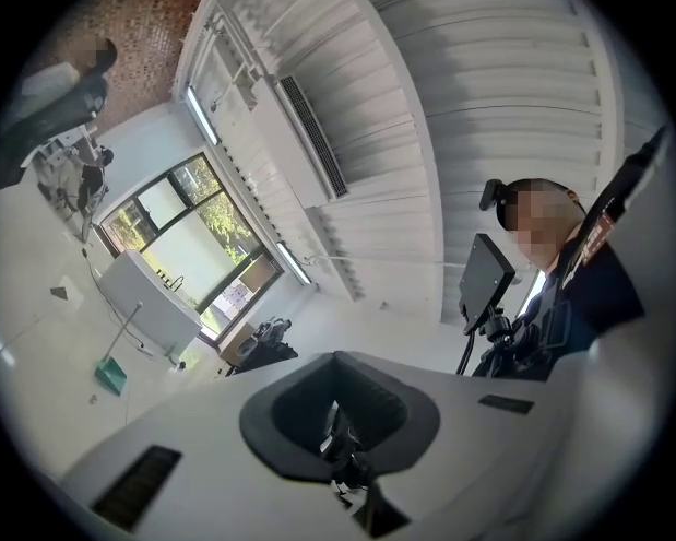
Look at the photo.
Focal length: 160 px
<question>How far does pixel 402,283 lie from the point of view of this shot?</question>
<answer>around 454.9cm</answer>
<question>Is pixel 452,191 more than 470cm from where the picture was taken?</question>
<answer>no</answer>
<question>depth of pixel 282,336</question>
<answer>around 520.3cm</answer>
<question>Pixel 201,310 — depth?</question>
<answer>around 496.0cm</answer>
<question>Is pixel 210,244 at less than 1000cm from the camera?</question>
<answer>yes</answer>
